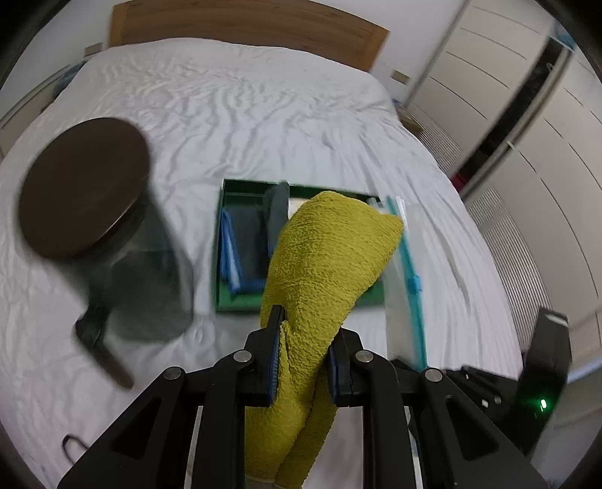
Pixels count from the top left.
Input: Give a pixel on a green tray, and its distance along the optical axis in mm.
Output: <240, 302>, 279 millimetres
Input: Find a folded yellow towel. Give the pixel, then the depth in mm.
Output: <327, 263>, 112 millimetres
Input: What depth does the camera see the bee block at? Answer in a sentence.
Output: I don't see the bee block anywhere in the frame.
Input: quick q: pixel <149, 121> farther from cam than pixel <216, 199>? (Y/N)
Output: Y.
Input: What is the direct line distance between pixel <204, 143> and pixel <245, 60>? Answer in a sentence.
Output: From pixel <204, 143> to pixel <245, 60> it is 731 millimetres.
